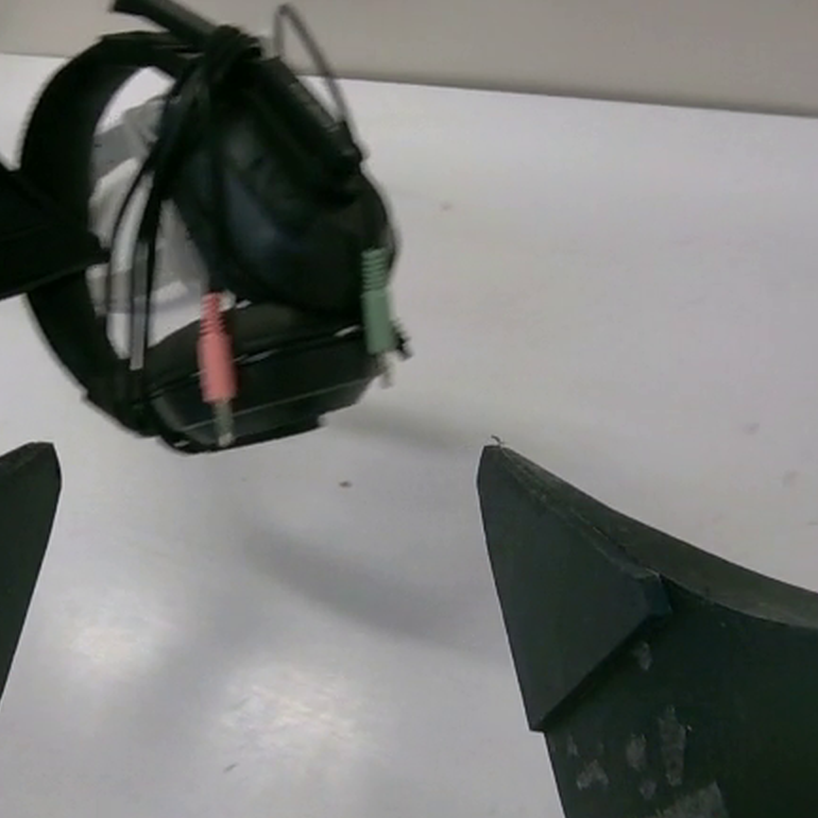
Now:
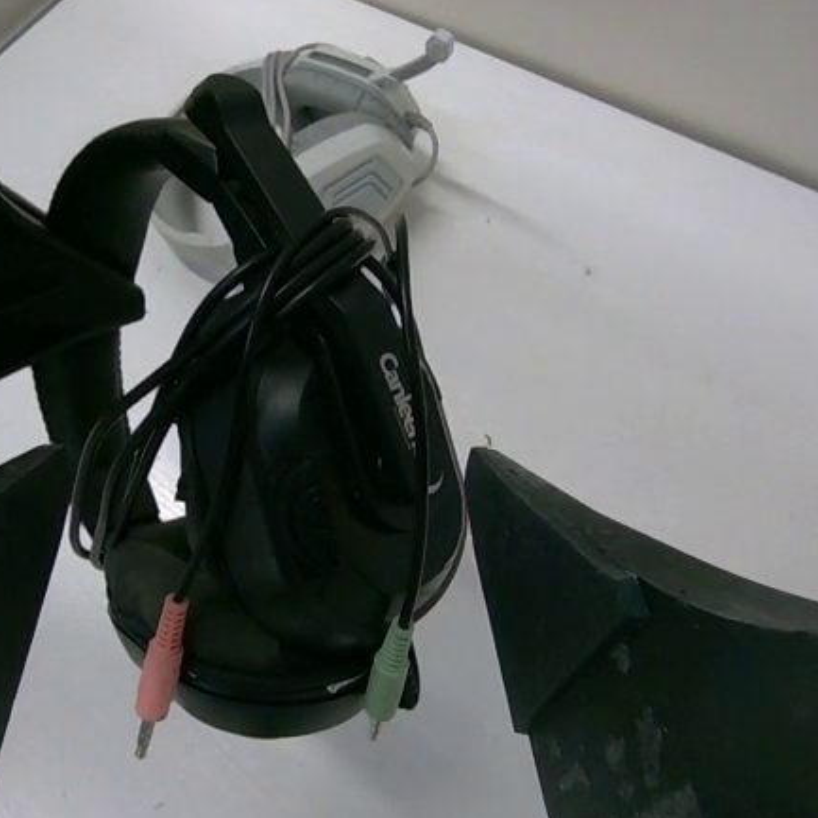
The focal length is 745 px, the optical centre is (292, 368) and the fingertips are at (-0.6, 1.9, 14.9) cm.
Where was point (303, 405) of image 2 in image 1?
[254, 135]
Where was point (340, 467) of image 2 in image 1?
[295, 174]
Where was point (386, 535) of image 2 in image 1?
[344, 207]
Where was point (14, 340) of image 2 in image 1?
[12, 266]
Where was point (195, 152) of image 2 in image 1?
[128, 38]
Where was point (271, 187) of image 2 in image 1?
[189, 18]
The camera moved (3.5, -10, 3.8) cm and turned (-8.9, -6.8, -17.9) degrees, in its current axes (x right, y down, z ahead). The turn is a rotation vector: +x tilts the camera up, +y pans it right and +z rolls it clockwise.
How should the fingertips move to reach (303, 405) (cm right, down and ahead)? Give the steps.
Same point in image 1: (254, 135)
Lens distortion: small
Corrected for the turn = (254, 135) rotated by (8.9, 6.8, 17.9) degrees = (439, 14)
Disparity in y = 14 - 405 = -391 px
Pixels from centre = 14 - 368 = -354 px
Depth = (focal length · move down - pixels from centre · move ahead) / disparity = (745 · (-10) - (-354) · 3.8) / (-391) = (-7450 - (-1345.2)) / (-391) = -6104.8 / (-391) = 15.6 cm
Right of the camera = (x - centre x) · depth / focal length = (303 - 292) · 15.6 / 745 = 0.2 cm
Down from the camera = (y - centre y) · depth / focal length = (405 - 368) · 15.6 / 745 = 0.8 cm
From the fingertips = (right, down, depth) - fingertips = (0.2, 0.8, 15.6) - (-0.6, 1.9, 14.9) = (0.8, -1.1, 0.7) cm
Between the fingers? maybe
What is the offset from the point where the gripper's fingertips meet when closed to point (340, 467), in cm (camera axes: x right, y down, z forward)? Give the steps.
Same point in image 1: (295, 174)
Lens distortion: small
Corrected for the turn = (295, 174) rotated by (8.9, 6.8, 17.9) degrees = (468, 68)
Disparity in y = 68 - 467 = -399 px
Pixels from centre = 68 - 368 = -300 px
Depth = (focal length · move down - pixels from centre · move ahead) / disparity = (745 · (-10) - (-300) · 3.8) / (-399) = (-7450 - (-1140)) / (-399) = -6310 / (-399) = 15.8 cm
Right of the camera = (x - centre x) · depth / focal length = (340 - 292) · 15.8 / 745 = 1.0 cm
Down from the camera = (y - centre y) · depth / focal length = (467 - 368) · 15.8 / 745 = 2.1 cm
From the fingertips = (right, down, depth) - fingertips = (1.0, 2.1, 15.8) - (-0.6, 1.9, 14.9) = (1.6, 0.2, 0.9) cm
Between the fingers? yes
